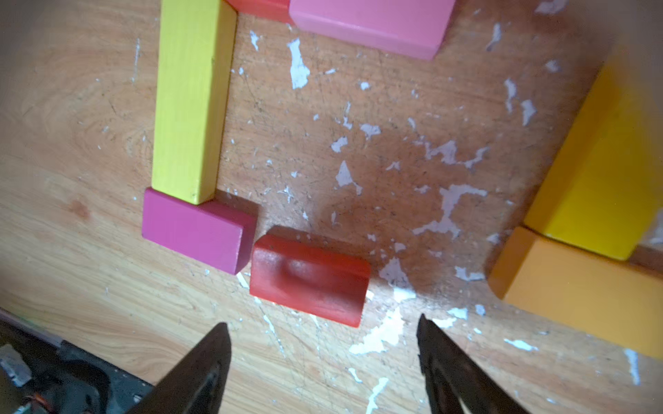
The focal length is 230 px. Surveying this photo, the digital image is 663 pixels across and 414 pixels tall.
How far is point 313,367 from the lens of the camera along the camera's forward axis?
5.70 inches

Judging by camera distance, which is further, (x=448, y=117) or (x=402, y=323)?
(x=402, y=323)

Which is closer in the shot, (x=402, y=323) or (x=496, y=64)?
(x=496, y=64)

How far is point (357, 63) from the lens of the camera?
0.347 feet

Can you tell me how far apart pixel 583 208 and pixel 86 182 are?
0.860ft

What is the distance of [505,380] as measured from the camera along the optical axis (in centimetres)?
12.1

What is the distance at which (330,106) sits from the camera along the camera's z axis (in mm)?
112

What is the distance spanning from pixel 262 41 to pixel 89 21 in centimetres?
10.5

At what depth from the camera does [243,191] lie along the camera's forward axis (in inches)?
5.14

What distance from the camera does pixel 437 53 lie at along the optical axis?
9.8 cm

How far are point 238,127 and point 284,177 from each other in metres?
0.035

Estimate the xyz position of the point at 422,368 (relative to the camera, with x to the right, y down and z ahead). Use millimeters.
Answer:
(40, 63, 94)

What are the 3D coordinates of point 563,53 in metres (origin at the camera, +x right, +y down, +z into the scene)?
(0.092, -0.053, 0.089)

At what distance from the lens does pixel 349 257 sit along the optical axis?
0.402 ft

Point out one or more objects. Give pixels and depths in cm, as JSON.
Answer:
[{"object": "pink block", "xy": [373, 20], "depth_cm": 8.8}, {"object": "orange block", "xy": [581, 291], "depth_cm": 9.1}]

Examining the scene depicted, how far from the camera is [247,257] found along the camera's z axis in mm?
134

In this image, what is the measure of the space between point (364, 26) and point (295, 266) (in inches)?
3.97

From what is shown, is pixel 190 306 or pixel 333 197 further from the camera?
pixel 190 306
